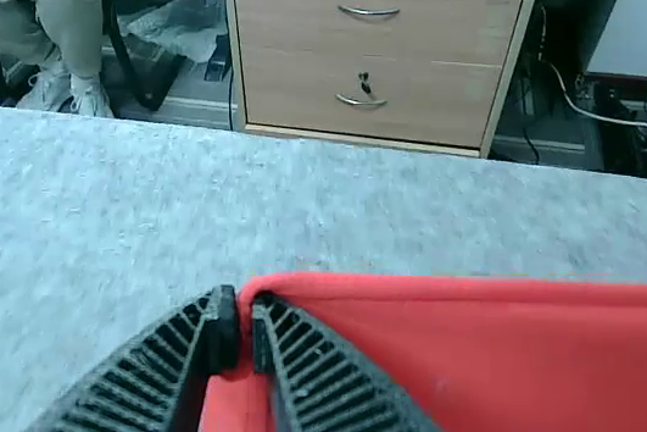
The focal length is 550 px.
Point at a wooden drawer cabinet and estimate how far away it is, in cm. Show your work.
Location: (379, 34)
Edge pixels: (230, 40), (520, 40)
Size in the image = 520 − 230 = 290 px
Actual size ≈ 50.0 cm
Depth = focal length × actual size ÷ size in the image = 550 × 50.0 ÷ 290 = 94.8 cm
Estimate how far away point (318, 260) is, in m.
0.31
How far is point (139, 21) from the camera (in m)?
1.65
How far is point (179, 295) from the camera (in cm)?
30.8
